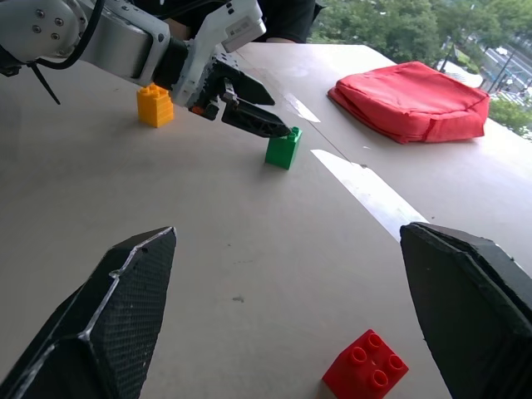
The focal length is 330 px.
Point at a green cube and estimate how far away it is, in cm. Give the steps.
Pixel: (281, 150)
Opposite edges: (269, 141), (296, 149)
Size in pixels = √((296 - 269)² + (149 - 141)²) = 28 px
True size ≈ 3.2 cm
Depth = focal length × true size / size in pixels = 330 × 3.2 / 28 = 37.7 cm
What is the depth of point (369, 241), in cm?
30.8
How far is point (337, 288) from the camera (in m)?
0.263
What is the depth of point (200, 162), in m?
0.361
